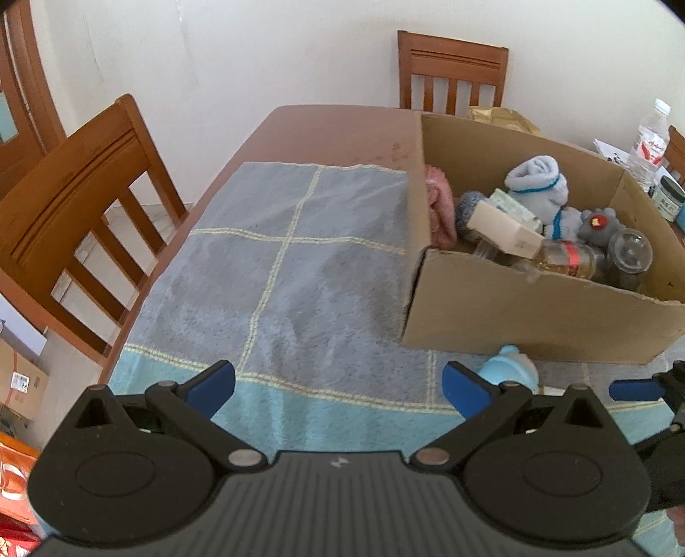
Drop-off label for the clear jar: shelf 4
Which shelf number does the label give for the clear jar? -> The label gives shelf 4 for the clear jar.
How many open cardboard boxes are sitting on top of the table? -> Just one
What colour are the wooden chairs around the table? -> The chairs are a reddish brown.
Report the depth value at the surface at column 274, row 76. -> 0.952 m.
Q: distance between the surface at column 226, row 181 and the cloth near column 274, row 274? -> 0.196 m.
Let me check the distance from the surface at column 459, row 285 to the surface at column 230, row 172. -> 0.362 m.
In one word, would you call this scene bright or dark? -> Bright
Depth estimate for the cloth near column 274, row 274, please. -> 0.286 m.
